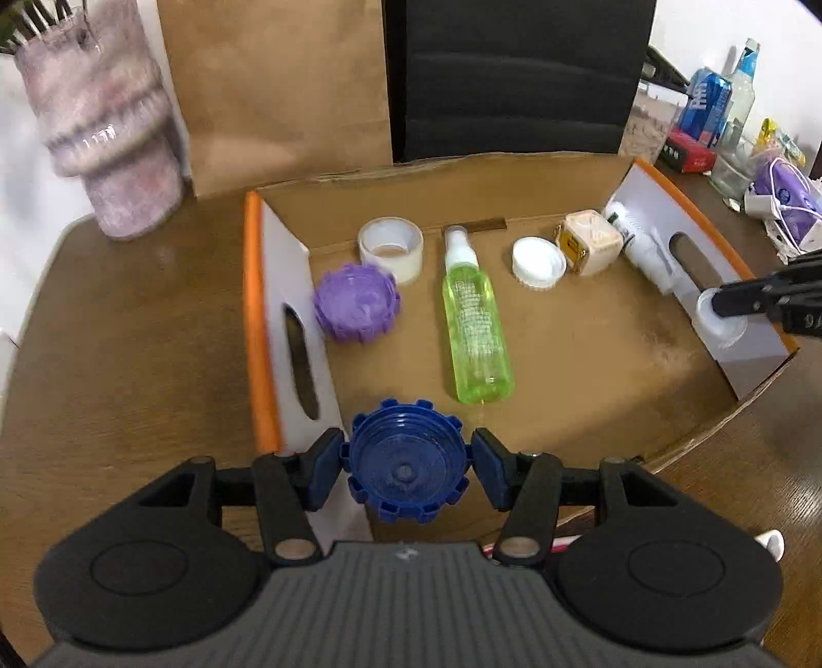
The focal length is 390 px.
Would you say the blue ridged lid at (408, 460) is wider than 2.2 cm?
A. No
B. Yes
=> B. Yes
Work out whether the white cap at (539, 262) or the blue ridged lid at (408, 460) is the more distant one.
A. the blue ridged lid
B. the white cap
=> B. the white cap
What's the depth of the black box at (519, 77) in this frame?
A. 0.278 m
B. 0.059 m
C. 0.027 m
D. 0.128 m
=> A. 0.278 m
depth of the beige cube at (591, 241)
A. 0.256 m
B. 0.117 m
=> A. 0.256 m
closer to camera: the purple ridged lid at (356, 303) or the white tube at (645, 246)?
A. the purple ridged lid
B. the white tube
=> A. the purple ridged lid
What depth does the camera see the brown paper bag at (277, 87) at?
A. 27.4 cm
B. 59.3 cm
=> A. 27.4 cm
